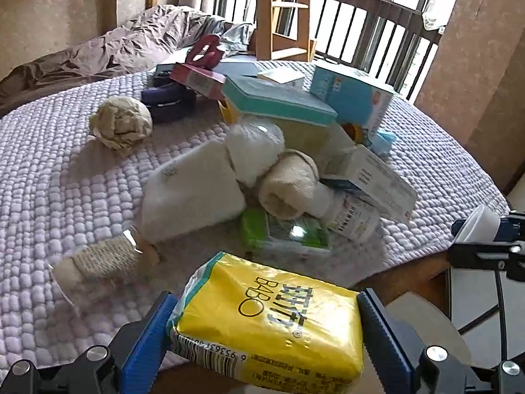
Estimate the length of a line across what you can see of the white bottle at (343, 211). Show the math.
True size: about 2.9 cm
Edges: (334, 231), (352, 195)
Apparent size = sqrt((352 - 334)^2 + (231 - 195)^2) = 40 px
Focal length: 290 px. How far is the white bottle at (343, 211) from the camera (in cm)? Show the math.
Distance from the camera = focal length * true size / apparent size = 290 * 2.9 / 40 = 21.0 cm
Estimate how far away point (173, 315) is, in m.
0.093
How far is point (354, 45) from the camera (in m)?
1.750
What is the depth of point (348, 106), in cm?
24.2
